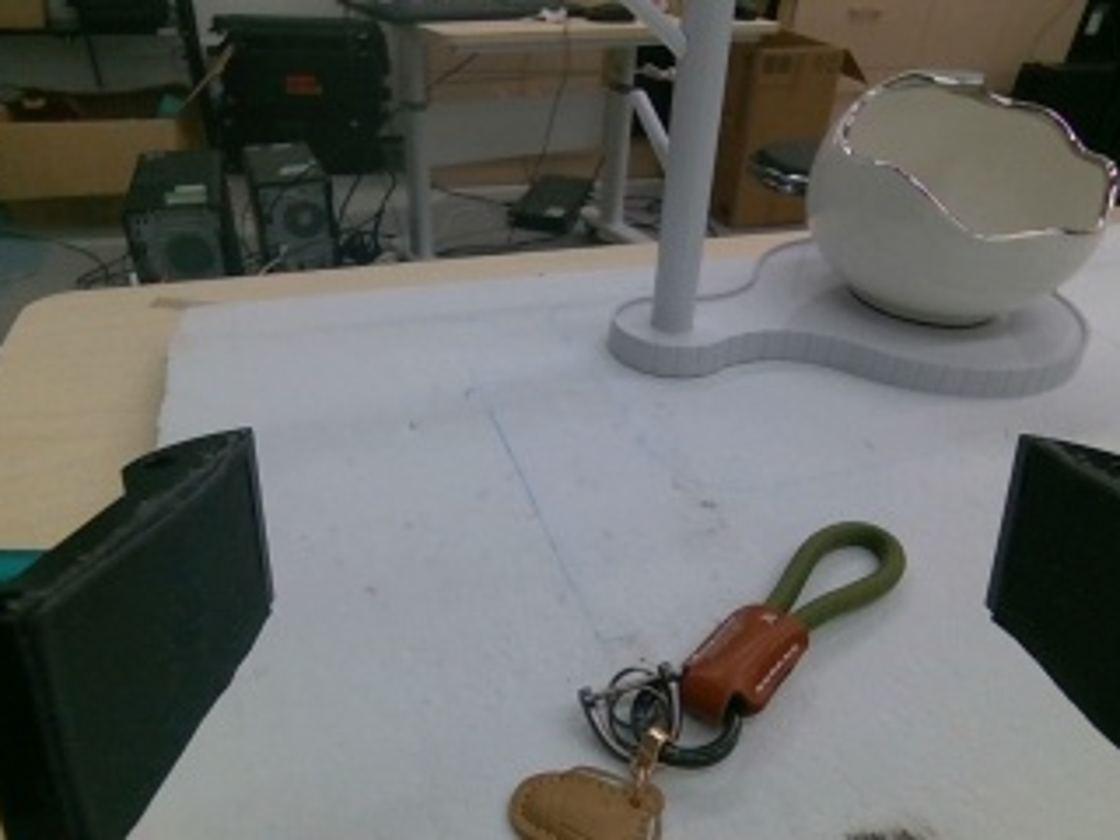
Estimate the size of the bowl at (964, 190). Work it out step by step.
Actual size ≈ 12.4 cm
Opposite edges: (821, 152), (1084, 257)
Size in the image = √((1084 - 821)² + (257 - 152)²) = 283 px
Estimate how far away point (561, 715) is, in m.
0.20
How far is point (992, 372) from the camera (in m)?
0.34
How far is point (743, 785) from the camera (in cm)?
18.8
